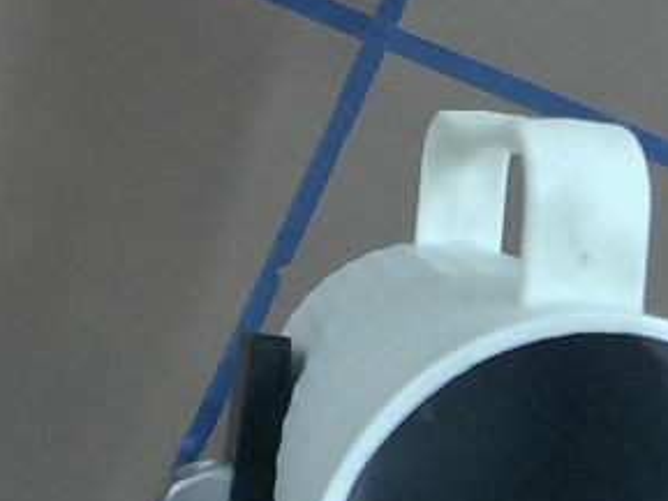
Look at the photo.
The point at <33, 322> is how far from the camera? No need to be exact. Reply in plain English.
I'd say 429 mm.
The point at <167, 345> is how far from the camera? No need to be exact. Reply in plain English.
I'd say 438 mm.
The point at <613, 31> is how far from the camera? No need to be exact. Reply in plain English.
I'd say 426 mm.
The point at <123, 462> is how far from the camera? No need to be exact. Reply in plain English.
I'd say 449 mm.
The point at <91, 363> is how far from the camera? No need to be exact. Reply in plain English.
I'd say 436 mm.
The point at <317, 151> is how far from the camera? No need to be exact. Reply in plain English.
I'd say 424 mm.
